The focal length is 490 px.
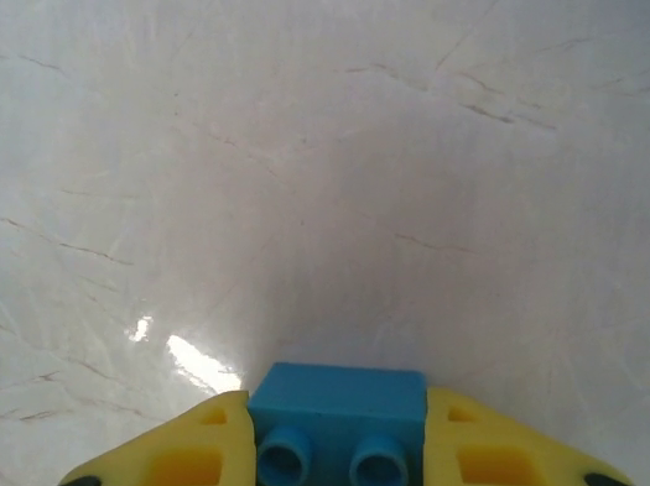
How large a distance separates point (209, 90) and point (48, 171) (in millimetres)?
40

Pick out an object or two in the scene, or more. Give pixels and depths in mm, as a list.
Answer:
- light blue brick (337, 405): 82 mm

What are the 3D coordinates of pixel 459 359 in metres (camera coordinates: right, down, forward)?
(0.027, 0.023, 0.097)

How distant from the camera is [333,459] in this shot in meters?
0.08

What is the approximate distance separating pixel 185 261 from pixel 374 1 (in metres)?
0.06

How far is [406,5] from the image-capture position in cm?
8.9

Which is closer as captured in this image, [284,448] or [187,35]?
[284,448]

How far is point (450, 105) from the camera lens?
90 mm

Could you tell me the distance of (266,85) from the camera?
94 mm

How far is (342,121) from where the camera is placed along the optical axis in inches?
3.67

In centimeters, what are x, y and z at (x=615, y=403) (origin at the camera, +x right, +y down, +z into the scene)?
(5.7, 3.1, 9.4)

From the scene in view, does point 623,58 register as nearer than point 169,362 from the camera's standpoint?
Yes

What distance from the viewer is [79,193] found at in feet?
0.34

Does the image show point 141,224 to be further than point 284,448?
Yes

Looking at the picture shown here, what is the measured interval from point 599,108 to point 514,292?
37 mm

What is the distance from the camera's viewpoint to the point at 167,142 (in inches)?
3.88

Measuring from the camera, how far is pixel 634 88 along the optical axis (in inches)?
3.35

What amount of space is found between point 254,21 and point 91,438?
0.320 ft
